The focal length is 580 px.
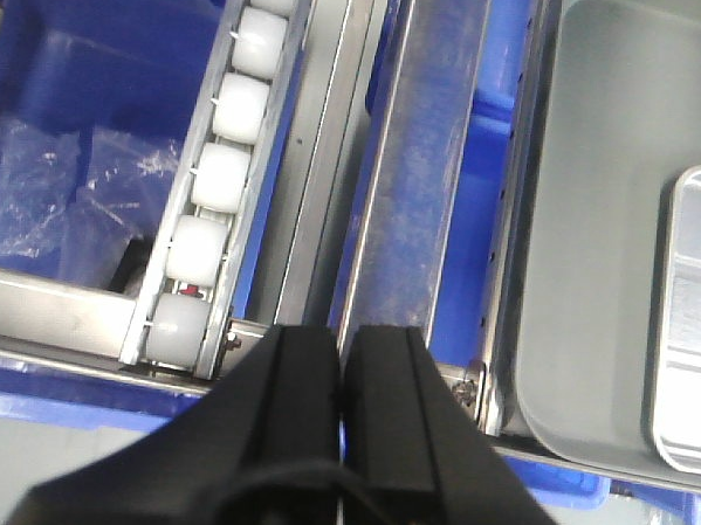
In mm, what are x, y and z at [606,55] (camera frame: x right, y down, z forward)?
(138, -112, 314)

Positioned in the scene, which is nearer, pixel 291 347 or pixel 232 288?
pixel 291 347

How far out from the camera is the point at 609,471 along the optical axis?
0.253m

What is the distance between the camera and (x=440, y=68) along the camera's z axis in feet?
0.949

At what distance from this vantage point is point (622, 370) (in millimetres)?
274

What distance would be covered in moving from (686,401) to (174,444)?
27.8 centimetres

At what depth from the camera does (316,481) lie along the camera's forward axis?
6.8 centimetres

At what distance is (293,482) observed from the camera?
0.223 ft

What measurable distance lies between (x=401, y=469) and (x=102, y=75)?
81.9cm

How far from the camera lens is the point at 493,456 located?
77 mm

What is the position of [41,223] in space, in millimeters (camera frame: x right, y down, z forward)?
(-385, -48, 711)

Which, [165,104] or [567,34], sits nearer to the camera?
[567,34]

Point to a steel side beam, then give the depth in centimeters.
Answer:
(423, 186), 27.3 centimeters

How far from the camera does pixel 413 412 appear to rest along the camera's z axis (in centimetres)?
8.7

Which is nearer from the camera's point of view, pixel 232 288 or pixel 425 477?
pixel 425 477

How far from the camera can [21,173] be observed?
2.327 feet

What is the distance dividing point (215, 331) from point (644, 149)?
233mm

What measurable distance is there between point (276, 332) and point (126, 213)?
27.14 inches
